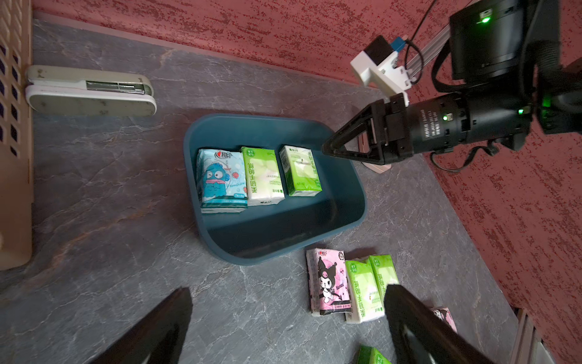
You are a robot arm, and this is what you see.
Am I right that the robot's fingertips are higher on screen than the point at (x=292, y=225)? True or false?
false
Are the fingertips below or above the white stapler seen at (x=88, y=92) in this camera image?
below
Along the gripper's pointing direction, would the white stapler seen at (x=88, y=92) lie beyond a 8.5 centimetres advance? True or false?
true
